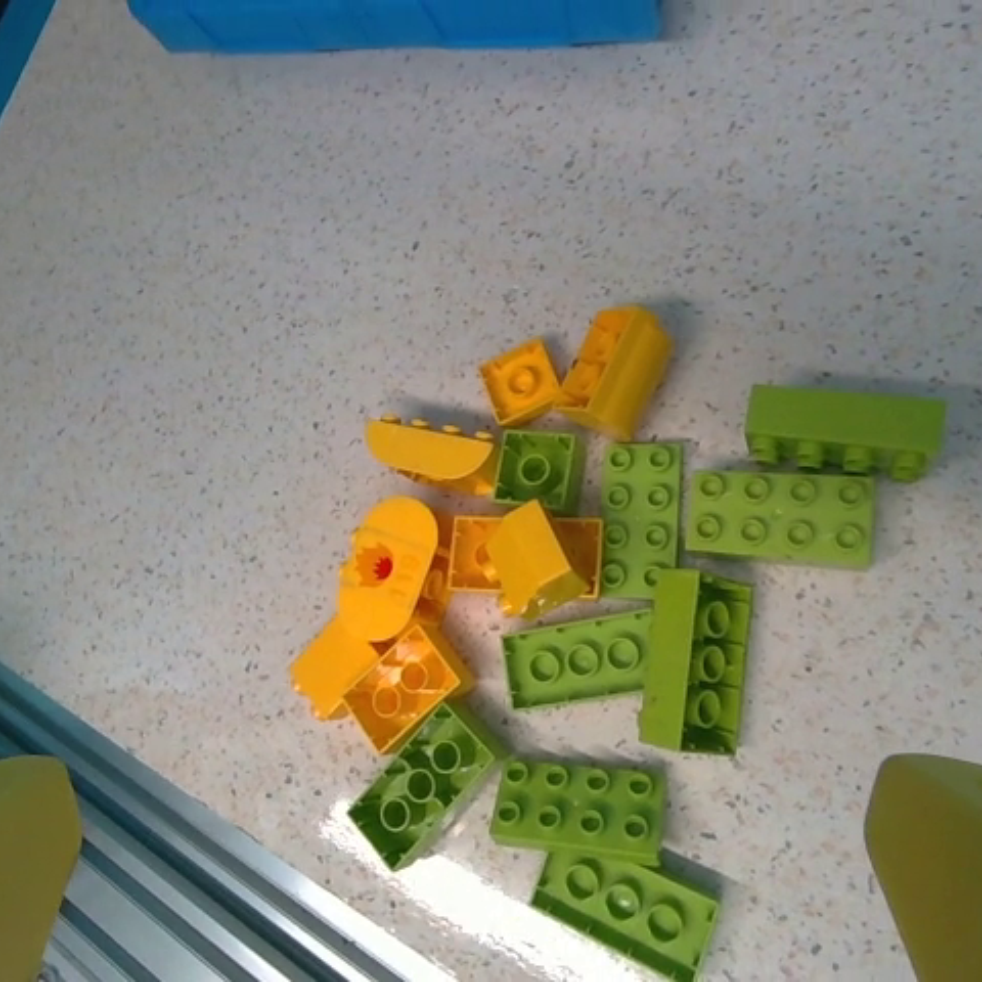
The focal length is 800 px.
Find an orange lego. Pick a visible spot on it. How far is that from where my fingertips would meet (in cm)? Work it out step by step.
Where the fingertips would meet: at (469, 796), depth ≈ 9.3 cm
Orange lego: at (520, 379), depth ≈ 36.1 cm
Forward = object depth − fingertip depth = 36.1 − 9.3 = 26.8 cm
Right of the fingertips ≈ 2.7 cm
Down from the fingertips ≈ -8.8 cm
Straight-line distance = √(forward² + right² + down²) = √(26.8² + 2.7² + (-8.8)²) = 28.3 cm
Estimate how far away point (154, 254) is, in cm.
48.7
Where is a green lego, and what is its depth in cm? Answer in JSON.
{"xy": [852, 430], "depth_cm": 27.9}
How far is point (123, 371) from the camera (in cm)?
47.4
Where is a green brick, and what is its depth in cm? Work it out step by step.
Pixel: (811, 520)
Opposite edges: (777, 559), (785, 475)
Size in pixels = √((785 − 777)² + (559 − 475)²) = 84 px
Real size ≈ 3.1 cm
Depth = focal length × real size / size in pixels = 800 × 3.1 / 84 = 29.5 cm
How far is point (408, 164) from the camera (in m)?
0.425
